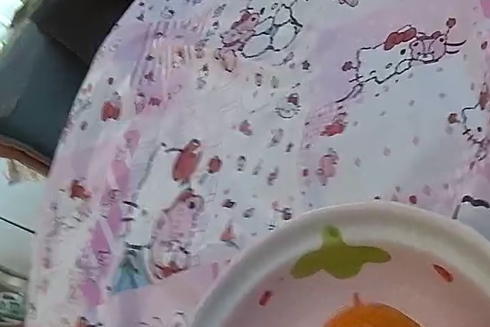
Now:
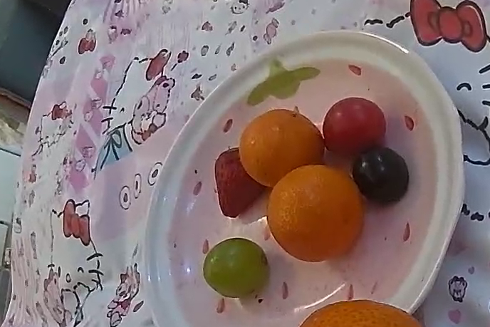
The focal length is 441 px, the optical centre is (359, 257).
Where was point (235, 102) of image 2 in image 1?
[275, 270]
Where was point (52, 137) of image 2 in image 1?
[69, 220]
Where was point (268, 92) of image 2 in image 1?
[320, 265]
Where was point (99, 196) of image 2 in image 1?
[114, 326]
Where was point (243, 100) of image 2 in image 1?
[286, 268]
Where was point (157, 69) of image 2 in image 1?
[185, 170]
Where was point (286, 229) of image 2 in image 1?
out of view
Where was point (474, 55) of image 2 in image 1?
out of view
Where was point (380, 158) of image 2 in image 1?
out of view
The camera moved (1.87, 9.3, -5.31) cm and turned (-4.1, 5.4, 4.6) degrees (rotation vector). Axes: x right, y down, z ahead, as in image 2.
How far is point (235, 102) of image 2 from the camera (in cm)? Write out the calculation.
Match in image 1: (275, 270)
Lens distortion: too large to triangulate
Depth by eye ≈ 25.7 cm
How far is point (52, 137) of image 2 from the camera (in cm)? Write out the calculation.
Match in image 1: (69, 220)
Lens distortion: too large to triangulate
Depth by eye ≈ 36.8 cm
